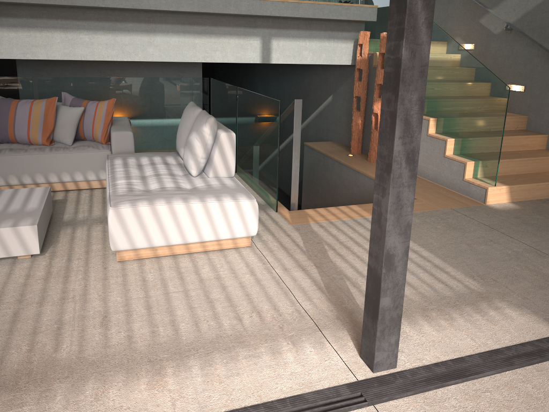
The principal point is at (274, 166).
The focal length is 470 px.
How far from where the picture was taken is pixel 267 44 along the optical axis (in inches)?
239

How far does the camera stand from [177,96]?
6.36 meters

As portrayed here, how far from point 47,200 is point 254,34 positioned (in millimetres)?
3391

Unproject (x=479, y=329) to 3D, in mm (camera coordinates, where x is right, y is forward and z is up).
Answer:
(1082, 2499, -859)

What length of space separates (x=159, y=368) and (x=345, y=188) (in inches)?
168

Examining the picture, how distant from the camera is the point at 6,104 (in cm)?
467

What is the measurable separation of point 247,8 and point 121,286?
3830 mm

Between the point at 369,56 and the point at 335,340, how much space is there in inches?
188

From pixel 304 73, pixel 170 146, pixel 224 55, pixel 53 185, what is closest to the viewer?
pixel 53 185

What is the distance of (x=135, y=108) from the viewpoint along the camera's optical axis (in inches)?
245

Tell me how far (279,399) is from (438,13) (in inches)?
260

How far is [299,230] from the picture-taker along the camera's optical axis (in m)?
3.78

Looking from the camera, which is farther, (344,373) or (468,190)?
(468,190)

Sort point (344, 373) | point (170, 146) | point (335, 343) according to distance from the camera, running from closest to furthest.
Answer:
point (344, 373) → point (335, 343) → point (170, 146)

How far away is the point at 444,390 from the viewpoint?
207 cm

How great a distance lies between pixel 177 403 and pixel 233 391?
235 millimetres

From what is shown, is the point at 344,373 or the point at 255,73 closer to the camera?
the point at 344,373

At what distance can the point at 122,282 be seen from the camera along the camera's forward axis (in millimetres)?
2868

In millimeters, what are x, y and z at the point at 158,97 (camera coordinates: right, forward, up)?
(-1532, 6284, 905)

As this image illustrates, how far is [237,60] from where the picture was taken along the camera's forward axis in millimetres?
6000

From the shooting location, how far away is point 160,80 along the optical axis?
6.23 m

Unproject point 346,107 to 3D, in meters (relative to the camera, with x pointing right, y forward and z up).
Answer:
(1.08, 7.09, 0.89)

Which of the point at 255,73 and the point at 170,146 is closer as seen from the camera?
the point at 170,146
